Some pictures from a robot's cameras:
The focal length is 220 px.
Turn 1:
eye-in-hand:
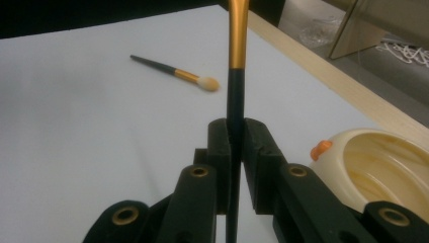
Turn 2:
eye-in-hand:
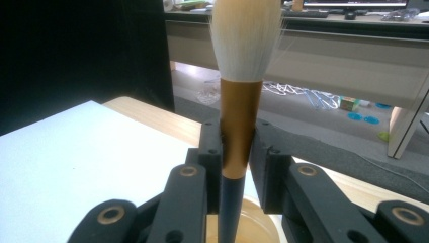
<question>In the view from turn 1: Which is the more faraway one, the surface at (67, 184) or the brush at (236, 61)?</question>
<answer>the surface at (67, 184)</answer>
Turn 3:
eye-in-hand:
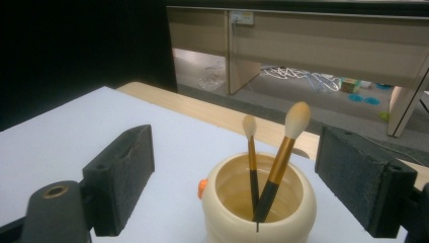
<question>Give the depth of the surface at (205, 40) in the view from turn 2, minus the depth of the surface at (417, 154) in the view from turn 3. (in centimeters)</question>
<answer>47.3 cm</answer>
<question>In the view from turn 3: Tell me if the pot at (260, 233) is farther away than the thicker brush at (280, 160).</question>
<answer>no</answer>
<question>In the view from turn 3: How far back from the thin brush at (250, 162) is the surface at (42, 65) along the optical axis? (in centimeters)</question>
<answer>approximately 64.3 cm</answer>
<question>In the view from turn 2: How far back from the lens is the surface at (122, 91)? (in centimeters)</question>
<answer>approximately 129.5 cm</answer>
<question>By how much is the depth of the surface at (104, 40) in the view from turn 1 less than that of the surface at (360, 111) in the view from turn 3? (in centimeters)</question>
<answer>120.1 cm</answer>
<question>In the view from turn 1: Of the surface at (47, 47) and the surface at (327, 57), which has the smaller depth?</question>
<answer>the surface at (47, 47)</answer>
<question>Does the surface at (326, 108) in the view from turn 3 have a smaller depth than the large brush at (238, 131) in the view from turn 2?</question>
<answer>no</answer>
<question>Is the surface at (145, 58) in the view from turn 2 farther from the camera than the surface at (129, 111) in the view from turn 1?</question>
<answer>yes</answer>
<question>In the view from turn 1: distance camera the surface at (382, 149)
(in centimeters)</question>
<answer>approximately 19.7 cm</answer>
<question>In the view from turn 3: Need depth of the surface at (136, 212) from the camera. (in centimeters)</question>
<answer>approximately 29.6 cm</answer>
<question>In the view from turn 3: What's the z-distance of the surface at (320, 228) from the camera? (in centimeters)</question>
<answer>approximately 26.8 cm</answer>
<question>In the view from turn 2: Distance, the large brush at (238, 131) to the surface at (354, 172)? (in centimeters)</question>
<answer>approximately 147.8 cm</answer>
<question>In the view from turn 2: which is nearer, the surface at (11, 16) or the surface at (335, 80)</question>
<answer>the surface at (11, 16)</answer>
